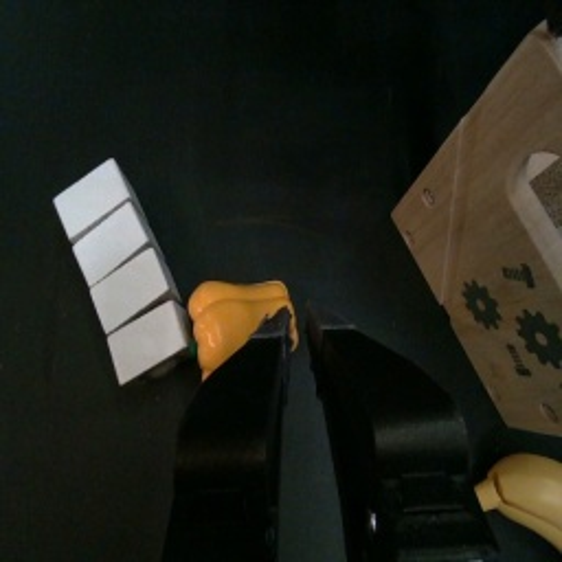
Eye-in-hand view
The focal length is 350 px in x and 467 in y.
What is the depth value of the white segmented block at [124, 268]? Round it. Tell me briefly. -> Approximately 17 cm.
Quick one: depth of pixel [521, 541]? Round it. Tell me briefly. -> I'd estimate 20 cm.
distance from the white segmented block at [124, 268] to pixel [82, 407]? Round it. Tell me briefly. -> Approximately 7 cm.
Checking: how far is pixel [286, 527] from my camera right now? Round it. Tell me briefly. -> Depth: 19 cm.
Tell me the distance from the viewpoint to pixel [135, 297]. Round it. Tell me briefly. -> Pixel [135, 297] sits about 17 cm away.
